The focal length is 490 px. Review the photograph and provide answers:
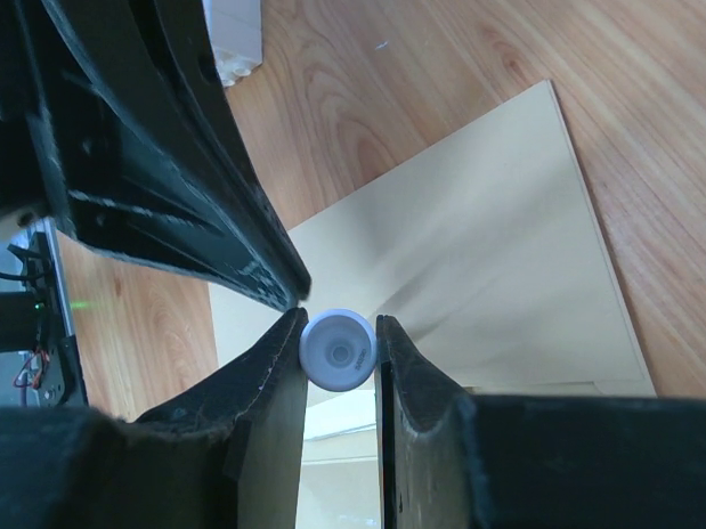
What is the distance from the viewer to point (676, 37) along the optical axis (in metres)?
0.129

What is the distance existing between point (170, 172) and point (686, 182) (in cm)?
14.7

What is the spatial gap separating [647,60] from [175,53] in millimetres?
133

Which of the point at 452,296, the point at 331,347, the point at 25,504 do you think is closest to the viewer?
the point at 25,504

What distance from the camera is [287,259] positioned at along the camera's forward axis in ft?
0.532

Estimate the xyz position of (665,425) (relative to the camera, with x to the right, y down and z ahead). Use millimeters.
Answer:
(21, 11, 32)

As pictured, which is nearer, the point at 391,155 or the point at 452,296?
the point at 452,296

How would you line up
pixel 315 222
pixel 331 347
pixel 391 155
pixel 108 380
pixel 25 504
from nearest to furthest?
pixel 25 504 < pixel 331 347 < pixel 391 155 < pixel 315 222 < pixel 108 380

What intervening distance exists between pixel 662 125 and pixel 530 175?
3.8 centimetres

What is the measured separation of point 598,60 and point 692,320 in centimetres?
7.9

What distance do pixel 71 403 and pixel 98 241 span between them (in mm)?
377

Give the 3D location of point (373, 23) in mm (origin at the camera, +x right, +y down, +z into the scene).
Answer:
(9, -103, 207)

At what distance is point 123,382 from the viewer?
38.9 centimetres

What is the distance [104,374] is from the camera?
41.9 cm

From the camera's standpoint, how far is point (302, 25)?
24.0 cm

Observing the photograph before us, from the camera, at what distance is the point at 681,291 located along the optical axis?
127 millimetres

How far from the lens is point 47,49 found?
125 mm

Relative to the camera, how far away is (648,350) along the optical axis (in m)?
0.133

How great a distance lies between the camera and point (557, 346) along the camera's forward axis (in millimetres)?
149

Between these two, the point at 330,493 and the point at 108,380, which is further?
the point at 108,380

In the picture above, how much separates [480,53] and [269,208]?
3.62 inches

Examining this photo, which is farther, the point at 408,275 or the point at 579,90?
the point at 408,275

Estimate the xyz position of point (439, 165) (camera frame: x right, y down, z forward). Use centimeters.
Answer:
(3.2, -3.7, 18.2)
